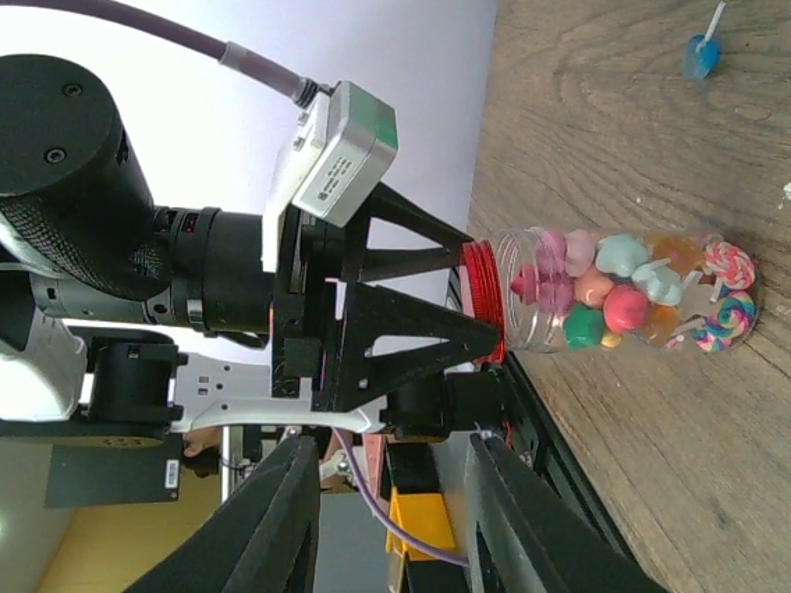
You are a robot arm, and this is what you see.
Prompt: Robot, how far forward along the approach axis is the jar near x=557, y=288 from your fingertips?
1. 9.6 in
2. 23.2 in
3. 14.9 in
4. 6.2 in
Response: 4

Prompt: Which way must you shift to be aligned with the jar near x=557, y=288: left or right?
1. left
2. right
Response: 2

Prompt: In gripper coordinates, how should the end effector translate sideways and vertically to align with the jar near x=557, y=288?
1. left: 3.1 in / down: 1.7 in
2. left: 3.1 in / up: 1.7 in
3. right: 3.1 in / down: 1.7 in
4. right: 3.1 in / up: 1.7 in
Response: 3

